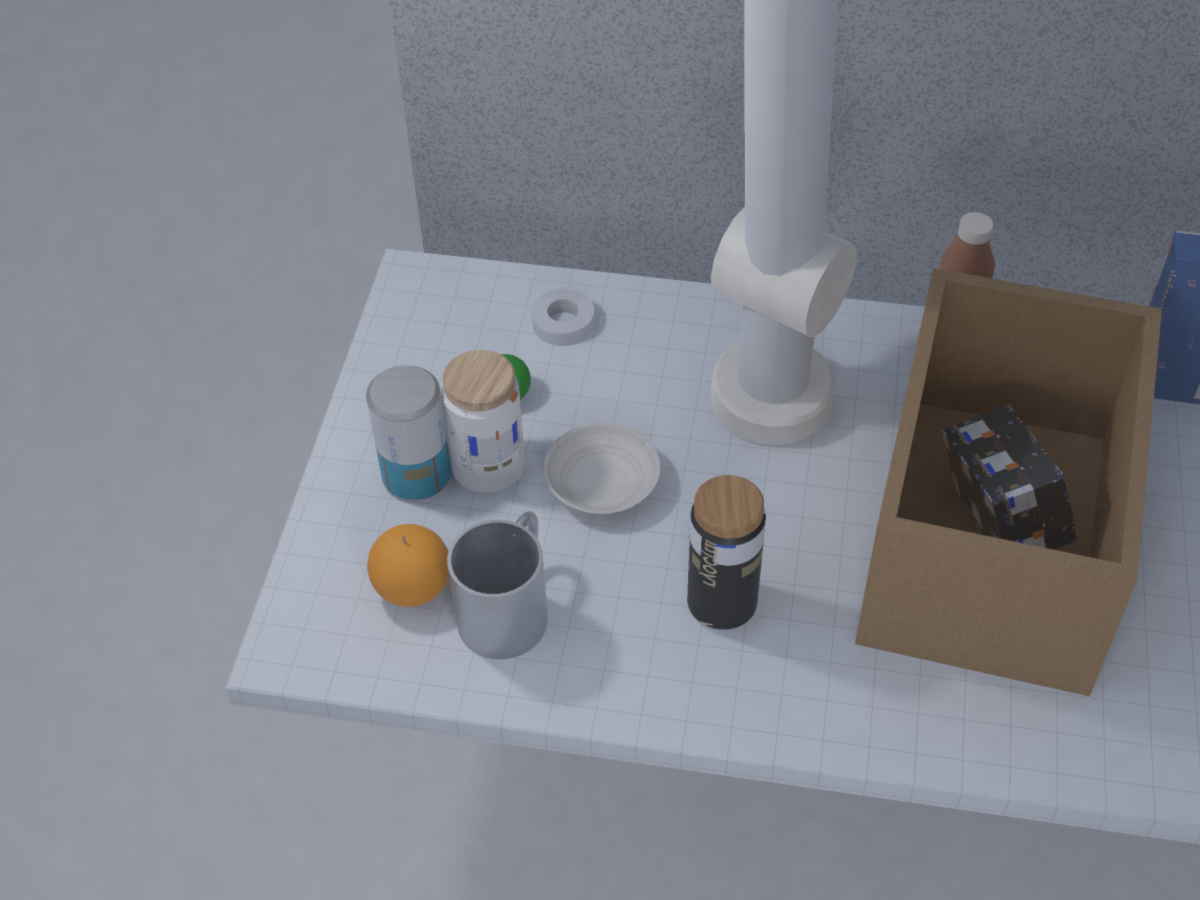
Query: What's the distance from my viewpoint to point x=781, y=243?
Result: Somewhere near 1.38 m.
Query: From this vantage point, how far off is the jar near x=483, y=420?
Result: It's roughly 1.44 m from the lens.
Query: I'd like the distance from the camera to the box near x=1010, y=480.
Result: Depth: 1.39 m.
Query: The jar near x=483, y=420 and the box near x=1010, y=480: distance?
Result: Estimated: 0.46 m.
Query: Does point x=271, y=829 appear closer to the camera than the bowl near x=601, y=468 in this picture?
Result: Nope.
Query: How do point x=28, y=73 and point x=898, y=313 compare, which is closer to the camera?
Result: Should be point x=898, y=313.
